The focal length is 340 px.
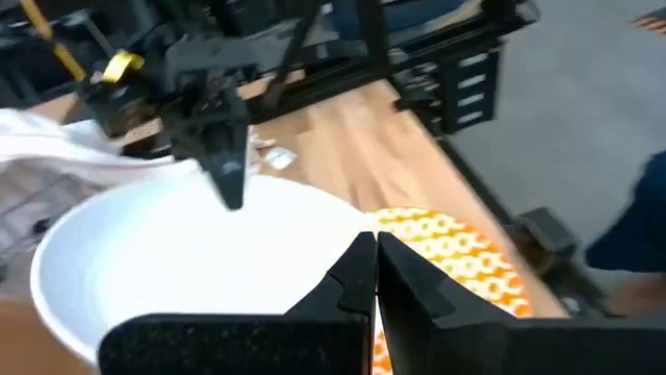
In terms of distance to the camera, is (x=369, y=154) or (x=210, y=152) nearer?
(x=210, y=152)

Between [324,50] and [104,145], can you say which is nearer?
[104,145]

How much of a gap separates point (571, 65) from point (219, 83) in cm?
192.8

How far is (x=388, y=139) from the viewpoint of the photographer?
1.656 ft

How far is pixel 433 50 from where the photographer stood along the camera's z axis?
0.627 metres

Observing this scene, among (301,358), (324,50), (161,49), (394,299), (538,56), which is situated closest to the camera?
(301,358)

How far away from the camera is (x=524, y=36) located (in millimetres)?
1888

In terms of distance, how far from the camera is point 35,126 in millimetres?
430

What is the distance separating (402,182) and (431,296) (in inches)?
14.97

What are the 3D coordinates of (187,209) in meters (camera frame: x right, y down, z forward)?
(-0.108, 0.014, 0.244)

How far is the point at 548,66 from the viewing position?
5.457ft

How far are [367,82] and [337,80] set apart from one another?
0.057 m

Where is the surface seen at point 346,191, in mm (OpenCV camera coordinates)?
(13, 0, 453)

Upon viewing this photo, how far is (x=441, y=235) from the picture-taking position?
12.56 inches

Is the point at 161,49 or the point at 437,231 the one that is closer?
the point at 161,49

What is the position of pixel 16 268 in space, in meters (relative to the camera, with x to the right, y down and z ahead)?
(-0.498, 0.120, 0.519)

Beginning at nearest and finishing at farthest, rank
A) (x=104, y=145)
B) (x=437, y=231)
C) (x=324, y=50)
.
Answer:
1. (x=437, y=231)
2. (x=104, y=145)
3. (x=324, y=50)

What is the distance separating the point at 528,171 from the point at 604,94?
561mm

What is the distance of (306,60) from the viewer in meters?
0.704

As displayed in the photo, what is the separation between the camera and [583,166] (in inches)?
48.43

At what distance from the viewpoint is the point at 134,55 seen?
0.254 meters

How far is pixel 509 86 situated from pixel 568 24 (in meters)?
0.666

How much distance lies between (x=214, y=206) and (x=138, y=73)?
0.114 metres
